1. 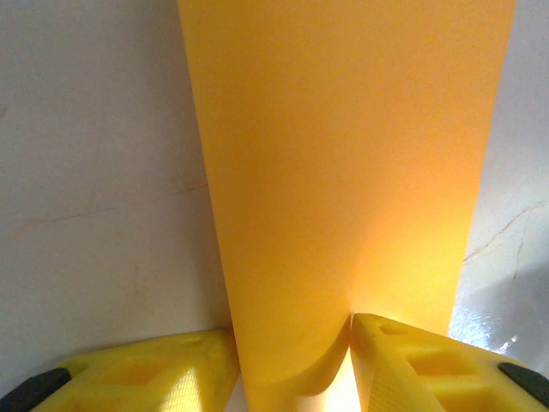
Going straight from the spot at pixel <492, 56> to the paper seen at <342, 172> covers 55 millimetres.
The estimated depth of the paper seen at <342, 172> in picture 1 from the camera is 81 millimetres.
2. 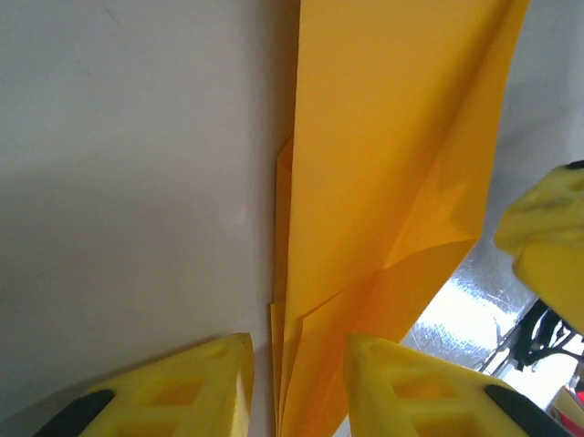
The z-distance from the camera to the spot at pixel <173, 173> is 75 millimetres.
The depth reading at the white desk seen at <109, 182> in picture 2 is 68 millimetres.
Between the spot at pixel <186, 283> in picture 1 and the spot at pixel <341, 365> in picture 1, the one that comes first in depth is the spot at pixel <186, 283> in picture 1.
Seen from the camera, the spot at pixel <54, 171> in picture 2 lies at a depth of 61 millimetres.
